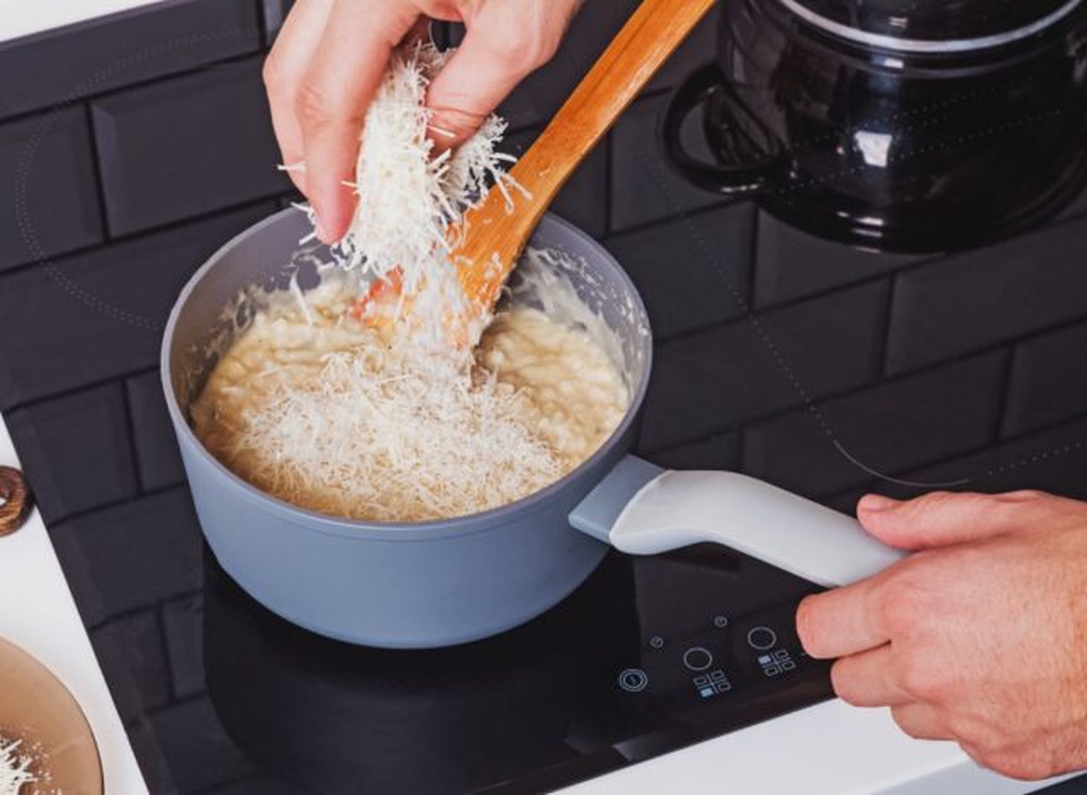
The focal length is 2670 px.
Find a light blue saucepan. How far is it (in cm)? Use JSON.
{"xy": [488, 542], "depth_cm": 98.0}
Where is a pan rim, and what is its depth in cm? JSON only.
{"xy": [401, 527], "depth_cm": 96.2}
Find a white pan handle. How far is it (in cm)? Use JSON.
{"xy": [727, 522], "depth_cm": 98.2}
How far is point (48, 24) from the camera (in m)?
1.270
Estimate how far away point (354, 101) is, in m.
1.006
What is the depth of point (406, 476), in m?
1.051
